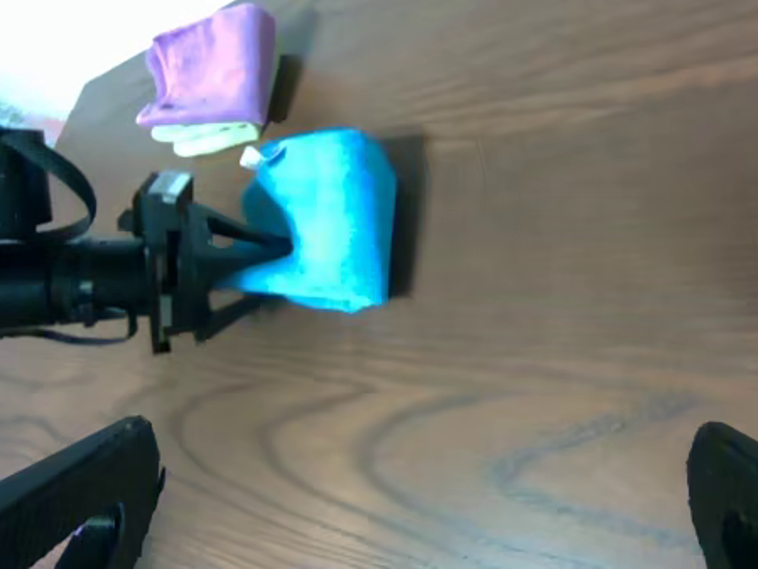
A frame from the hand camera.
<question>Q: lateral offset of the blue cloth located at 318,198 from the end effector's fingertips.
A. 2.7 inches left
B. 2.7 inches right</question>
<answer>A</answer>
<question>What's the distance from my viewpoint to the blue cloth located at 318,198?
A. 26.9 inches
B. 49.4 inches
C. 90.6 inches
D. 14.7 inches</question>
<answer>D</answer>
